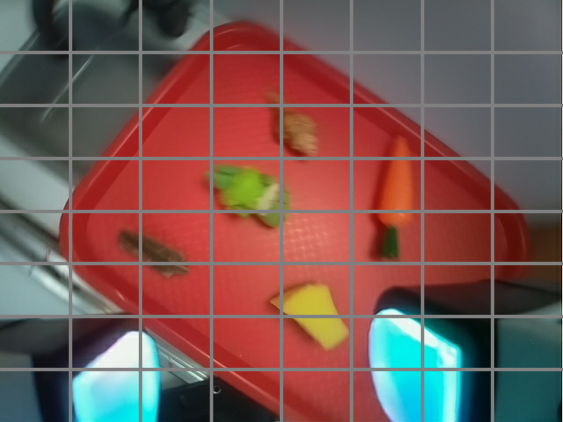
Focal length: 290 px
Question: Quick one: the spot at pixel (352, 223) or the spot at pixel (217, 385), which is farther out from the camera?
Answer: the spot at pixel (352, 223)

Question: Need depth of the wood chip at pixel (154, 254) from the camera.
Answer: ~241mm

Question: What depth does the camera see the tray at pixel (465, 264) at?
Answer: ~286mm

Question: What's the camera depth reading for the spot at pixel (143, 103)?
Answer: ~258mm

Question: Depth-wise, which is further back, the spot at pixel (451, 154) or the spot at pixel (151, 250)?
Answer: the spot at pixel (451, 154)

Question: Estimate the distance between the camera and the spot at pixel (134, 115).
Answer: ~255mm

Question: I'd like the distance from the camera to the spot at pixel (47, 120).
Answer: ~260mm

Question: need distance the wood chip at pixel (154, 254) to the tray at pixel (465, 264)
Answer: ~302mm

